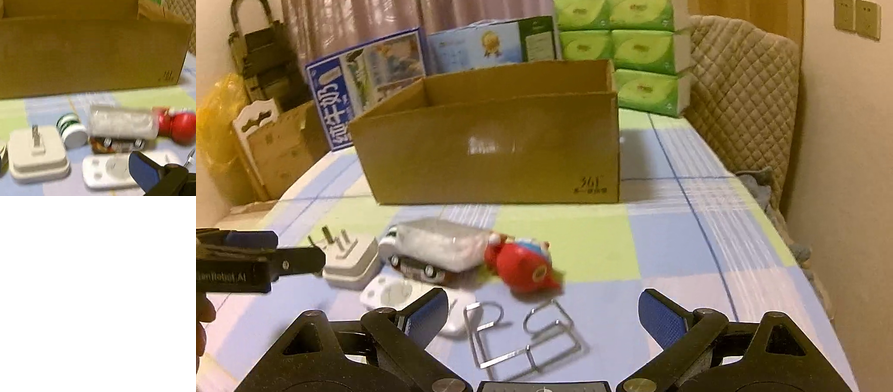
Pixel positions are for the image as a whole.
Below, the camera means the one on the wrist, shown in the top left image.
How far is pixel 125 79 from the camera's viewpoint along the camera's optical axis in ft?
1.220

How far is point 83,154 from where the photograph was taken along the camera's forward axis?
0.261 m

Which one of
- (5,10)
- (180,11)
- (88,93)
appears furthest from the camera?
(180,11)

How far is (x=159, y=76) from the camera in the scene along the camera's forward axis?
392mm

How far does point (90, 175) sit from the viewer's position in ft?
0.718

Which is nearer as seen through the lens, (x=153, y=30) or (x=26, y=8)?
(x=153, y=30)

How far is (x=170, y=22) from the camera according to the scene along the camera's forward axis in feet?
1.080

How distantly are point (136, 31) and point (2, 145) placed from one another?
241 mm

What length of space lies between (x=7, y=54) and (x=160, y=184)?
0.874 feet

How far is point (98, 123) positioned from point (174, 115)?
103 millimetres

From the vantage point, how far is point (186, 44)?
0.367 metres

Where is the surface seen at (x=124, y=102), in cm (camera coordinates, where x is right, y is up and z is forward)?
(4.3, -0.7, 36.0)

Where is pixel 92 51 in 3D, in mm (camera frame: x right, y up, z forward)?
(-7, 68, 320)

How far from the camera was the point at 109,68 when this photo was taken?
34.9 cm

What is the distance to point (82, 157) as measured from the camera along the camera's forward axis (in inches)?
10.08

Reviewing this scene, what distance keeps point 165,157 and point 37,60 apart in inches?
8.39

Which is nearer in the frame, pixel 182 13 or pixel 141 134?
pixel 141 134
